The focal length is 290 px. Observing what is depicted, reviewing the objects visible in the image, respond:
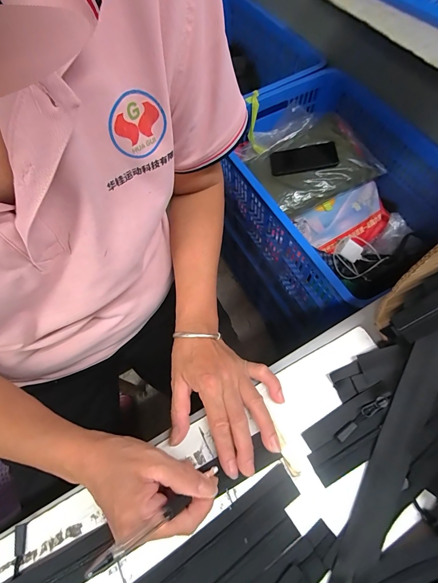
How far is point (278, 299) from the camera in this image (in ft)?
2.785

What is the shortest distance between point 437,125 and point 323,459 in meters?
0.729

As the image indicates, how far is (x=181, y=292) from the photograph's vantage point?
376 mm

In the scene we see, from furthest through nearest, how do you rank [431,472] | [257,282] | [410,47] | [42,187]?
[257,282] → [410,47] → [431,472] → [42,187]

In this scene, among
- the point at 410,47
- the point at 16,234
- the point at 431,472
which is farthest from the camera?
the point at 410,47

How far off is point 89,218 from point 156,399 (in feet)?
3.022

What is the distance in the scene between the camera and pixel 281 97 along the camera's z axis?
87.8 cm

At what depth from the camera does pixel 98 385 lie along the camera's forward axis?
502mm

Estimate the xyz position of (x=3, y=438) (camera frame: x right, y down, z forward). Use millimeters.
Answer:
(-199, 136, 271)

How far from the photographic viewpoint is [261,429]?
0.300 m

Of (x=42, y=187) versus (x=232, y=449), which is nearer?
(x=42, y=187)

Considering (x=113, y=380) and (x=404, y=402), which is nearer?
(x=404, y=402)

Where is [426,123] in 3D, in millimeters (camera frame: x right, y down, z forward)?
(468, -380, 663)

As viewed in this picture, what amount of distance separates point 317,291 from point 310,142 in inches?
16.74

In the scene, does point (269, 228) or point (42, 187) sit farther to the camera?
point (269, 228)

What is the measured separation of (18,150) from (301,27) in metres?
1.028

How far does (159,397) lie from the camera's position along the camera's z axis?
103.4cm

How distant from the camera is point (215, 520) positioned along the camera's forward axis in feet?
0.923

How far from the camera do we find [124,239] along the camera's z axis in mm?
274

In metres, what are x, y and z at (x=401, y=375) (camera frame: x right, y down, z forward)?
(0.186, 0.085, 0.299)

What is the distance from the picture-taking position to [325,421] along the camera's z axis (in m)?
0.313

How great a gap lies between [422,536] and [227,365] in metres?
0.230

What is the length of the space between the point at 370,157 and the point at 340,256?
0.887 feet
